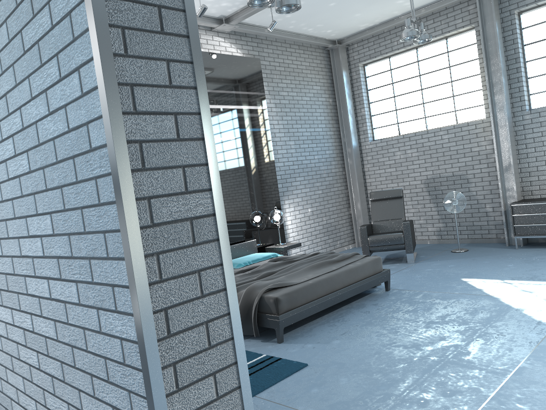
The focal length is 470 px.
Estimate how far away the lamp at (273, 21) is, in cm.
687.2
